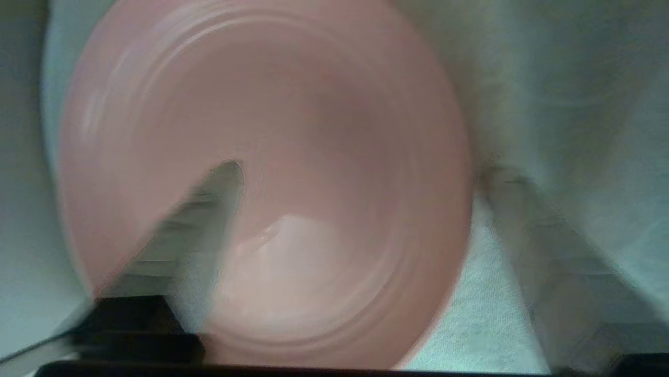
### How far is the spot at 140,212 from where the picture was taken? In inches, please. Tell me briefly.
Maybe 7.0 inches.

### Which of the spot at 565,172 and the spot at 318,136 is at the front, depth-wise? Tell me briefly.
It looks like the spot at 565,172 is nearer.

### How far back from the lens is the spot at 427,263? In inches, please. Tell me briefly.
The spot at 427,263 sits about 5.2 inches away.

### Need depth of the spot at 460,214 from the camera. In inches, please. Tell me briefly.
Roughly 4.9 inches.

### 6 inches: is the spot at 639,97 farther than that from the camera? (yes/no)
No

